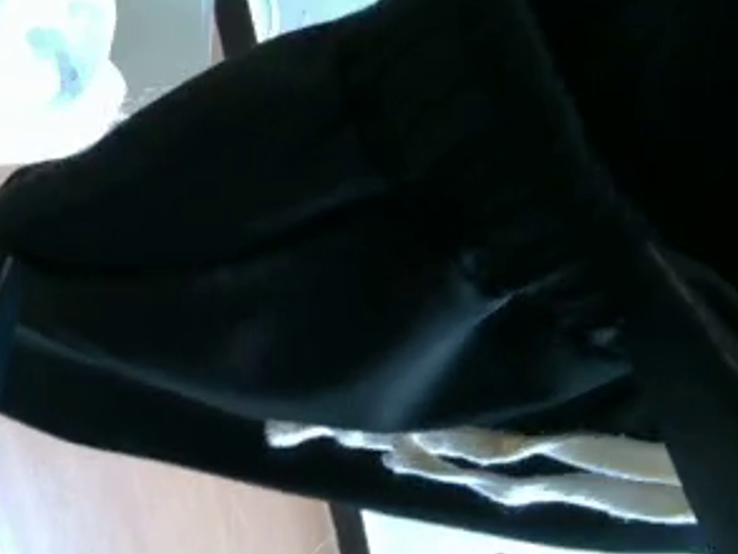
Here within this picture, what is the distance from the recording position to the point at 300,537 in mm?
1924

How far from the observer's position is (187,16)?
4.232 feet

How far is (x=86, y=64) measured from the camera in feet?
3.25

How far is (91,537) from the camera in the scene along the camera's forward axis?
4.644 ft

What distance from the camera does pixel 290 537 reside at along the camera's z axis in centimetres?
189.6

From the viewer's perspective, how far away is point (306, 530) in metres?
1.94

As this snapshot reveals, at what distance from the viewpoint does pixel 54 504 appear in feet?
4.43

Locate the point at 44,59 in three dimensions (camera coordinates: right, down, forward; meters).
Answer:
(-0.384, -0.259, 0.941)

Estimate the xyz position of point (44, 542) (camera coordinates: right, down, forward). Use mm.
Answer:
(-554, 454, 1326)

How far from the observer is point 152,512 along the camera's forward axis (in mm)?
1543

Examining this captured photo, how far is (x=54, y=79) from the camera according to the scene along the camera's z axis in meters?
0.95
